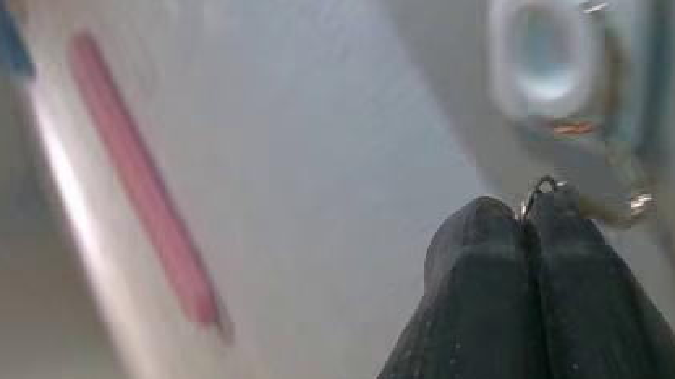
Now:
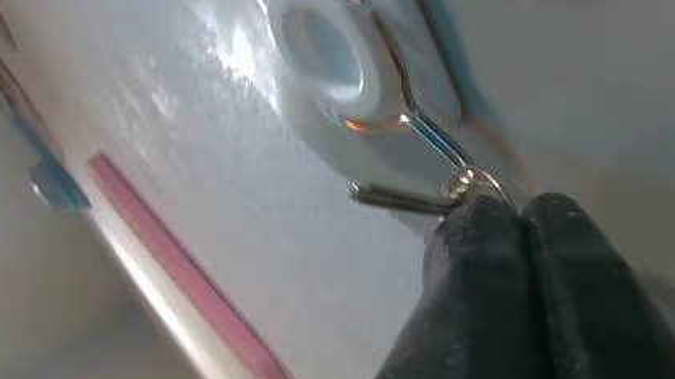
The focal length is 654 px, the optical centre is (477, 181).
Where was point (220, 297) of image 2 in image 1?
[174, 217]
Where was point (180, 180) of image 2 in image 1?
[191, 95]
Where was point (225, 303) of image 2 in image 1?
[177, 225]
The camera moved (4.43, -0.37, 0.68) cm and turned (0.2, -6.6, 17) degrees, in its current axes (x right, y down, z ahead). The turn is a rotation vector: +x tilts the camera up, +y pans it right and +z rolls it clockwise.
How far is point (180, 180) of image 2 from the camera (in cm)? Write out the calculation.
Match in image 1: (191, 95)
Lens distortion: small
Without the rotation = (191, 95) rotated by (-0.2, 6.6, -17) degrees = (264, 174)
Disparity in x = 264 - 180 = 84 px
Pixels from centre = 264 - 477 = -213 px
Depth = (focal length * move right - pixels from centre * move ahead) / disparity = (654 * 4.43 - (-213) * 0.68) / 84 = (2897.22 - (-144.84)) / 84 = 3042.06 / 84 = 36.2 cm
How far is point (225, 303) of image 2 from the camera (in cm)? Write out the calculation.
Match in image 1: (177, 225)
Lens distortion: small
Without the rotation = (177, 225) rotated by (-0.2, 6.6, -17) degrees = (288, 297)
Disparity in x = 288 - 225 = 63 px
Pixels from centre = 288 - 477 = -189 px
Depth = (focal length * move right - pixels from centre * move ahead) / disparity = (654 * 4.43 - (-189) * 0.68) / 63 = (2897.22 - (-128.52)) / 63 = 3025.74 / 63 = 48.0 cm
